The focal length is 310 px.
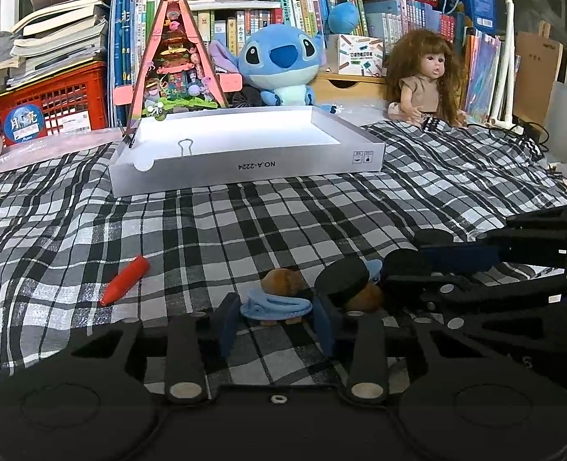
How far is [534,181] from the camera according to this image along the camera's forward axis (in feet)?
1.251

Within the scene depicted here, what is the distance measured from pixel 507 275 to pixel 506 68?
821 millimetres

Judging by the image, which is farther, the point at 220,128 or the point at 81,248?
the point at 220,128

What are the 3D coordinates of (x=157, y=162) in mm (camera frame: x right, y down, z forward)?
(-118, -64, 269)

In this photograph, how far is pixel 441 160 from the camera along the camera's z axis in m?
0.414

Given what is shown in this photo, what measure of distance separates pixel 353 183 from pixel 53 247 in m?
0.291

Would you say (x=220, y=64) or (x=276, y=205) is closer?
(x=276, y=205)

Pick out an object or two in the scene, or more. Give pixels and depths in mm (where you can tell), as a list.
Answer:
- brown nut [283, 282]: 178 mm
- blue clip [274, 309]: 161 mm
- triangular pink toy house [175, 60]: 432 mm
- binder clip [184, 147]
- white tray [247, 172]: 301 mm

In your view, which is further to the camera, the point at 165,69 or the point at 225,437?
the point at 165,69

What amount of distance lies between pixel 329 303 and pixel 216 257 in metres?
0.110

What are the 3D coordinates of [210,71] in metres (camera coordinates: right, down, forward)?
(-0.117, -0.256, 0.443)

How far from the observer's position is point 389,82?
2.016 ft

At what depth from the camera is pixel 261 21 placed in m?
0.539

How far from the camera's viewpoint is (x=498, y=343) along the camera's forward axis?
0.281 ft

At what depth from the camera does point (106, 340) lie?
3.03 inches

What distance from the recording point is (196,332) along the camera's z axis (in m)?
0.086

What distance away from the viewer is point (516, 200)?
0.314 metres

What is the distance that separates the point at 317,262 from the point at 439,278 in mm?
88
